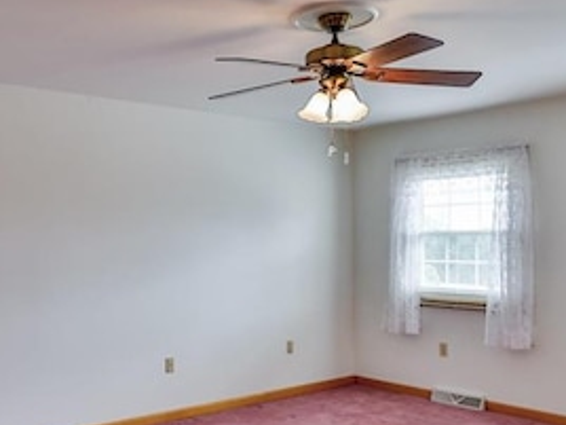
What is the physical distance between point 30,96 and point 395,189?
10.5 feet

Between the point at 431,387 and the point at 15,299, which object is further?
the point at 431,387

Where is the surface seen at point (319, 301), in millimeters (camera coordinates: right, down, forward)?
(311, 810, 6178)

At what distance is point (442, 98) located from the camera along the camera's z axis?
507cm

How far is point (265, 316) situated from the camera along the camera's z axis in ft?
18.7

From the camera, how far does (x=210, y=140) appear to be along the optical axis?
5.37 metres

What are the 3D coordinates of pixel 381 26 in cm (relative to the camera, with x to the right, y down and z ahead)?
(45, -87, 331)

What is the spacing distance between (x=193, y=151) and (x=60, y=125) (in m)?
1.13

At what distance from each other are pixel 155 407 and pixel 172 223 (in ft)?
4.53

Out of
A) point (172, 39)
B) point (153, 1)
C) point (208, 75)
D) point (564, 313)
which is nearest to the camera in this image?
point (153, 1)

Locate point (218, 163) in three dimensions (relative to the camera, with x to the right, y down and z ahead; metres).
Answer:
(-0.54, -0.39, 5.42)

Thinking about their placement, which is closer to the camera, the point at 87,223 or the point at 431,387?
the point at 87,223

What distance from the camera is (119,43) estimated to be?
11.2ft

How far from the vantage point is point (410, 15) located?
3184 millimetres

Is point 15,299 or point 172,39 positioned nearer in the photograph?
point 172,39

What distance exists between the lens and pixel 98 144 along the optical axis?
4660mm

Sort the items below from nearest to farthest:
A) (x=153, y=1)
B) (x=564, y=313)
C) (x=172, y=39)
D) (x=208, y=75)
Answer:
(x=153, y=1), (x=172, y=39), (x=208, y=75), (x=564, y=313)

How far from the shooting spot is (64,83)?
4246 millimetres

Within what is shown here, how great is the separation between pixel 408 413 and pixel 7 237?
130 inches

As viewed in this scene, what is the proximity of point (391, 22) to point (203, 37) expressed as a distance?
35.5 inches

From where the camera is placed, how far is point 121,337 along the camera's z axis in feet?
15.5

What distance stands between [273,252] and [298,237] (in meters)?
0.34

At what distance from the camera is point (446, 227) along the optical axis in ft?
19.2
